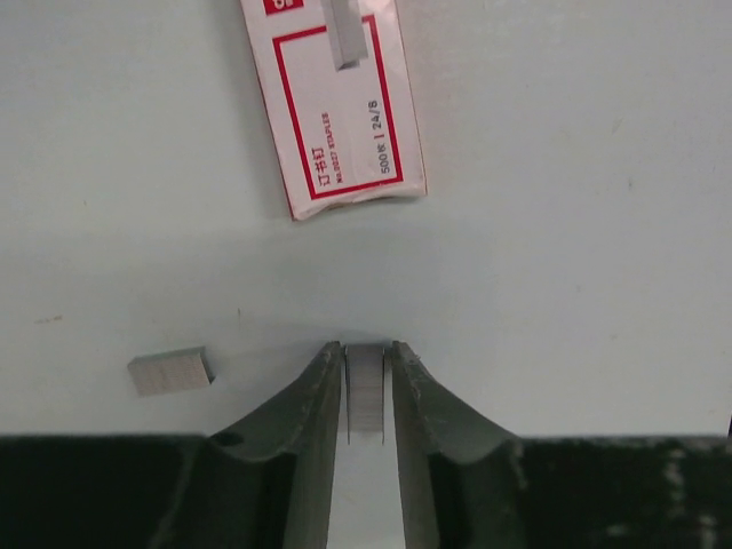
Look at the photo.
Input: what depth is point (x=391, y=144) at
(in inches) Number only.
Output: 4.8
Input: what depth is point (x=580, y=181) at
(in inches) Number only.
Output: 5.3
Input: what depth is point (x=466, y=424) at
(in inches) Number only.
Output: 3.4
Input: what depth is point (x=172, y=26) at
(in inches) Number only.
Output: 4.8
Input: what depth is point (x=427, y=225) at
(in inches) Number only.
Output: 5.5
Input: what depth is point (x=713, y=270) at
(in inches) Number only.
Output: 5.6
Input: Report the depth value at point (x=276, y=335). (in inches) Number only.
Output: 6.0
